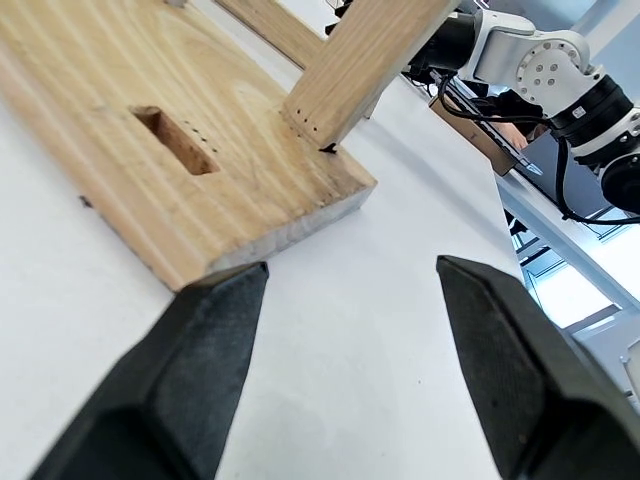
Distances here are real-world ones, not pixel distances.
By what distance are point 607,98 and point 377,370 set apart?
1.112 ft

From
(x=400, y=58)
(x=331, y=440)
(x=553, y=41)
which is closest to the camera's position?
(x=331, y=440)

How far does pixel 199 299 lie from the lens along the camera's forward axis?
0.07m

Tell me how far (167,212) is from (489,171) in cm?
71.3

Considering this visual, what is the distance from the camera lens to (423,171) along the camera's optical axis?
1.185 ft

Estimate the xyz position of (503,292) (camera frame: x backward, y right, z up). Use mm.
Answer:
(-66, 36, -8)

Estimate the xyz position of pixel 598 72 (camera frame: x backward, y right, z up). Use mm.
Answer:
(-282, 248, 175)

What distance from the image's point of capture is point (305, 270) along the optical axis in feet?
0.52

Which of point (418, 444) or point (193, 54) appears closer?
point (418, 444)

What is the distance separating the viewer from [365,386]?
0.440 ft

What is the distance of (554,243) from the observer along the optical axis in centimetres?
69.2

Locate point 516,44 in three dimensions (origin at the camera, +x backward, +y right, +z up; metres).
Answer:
(-0.290, 0.172, 0.203)

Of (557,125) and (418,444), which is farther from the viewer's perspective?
(557,125)

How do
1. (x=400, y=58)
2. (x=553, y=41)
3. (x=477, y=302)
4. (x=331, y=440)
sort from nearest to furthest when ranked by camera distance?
1. (x=477, y=302)
2. (x=331, y=440)
3. (x=400, y=58)
4. (x=553, y=41)

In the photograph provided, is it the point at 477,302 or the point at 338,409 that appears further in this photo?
the point at 338,409

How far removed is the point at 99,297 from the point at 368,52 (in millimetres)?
189

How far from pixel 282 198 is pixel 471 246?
0.720ft

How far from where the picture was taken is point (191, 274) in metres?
0.11

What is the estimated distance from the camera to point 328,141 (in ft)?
0.67

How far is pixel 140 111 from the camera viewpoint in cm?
12.9

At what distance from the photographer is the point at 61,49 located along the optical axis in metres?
0.12

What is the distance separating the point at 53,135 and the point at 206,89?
0.08m

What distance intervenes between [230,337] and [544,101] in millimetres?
374
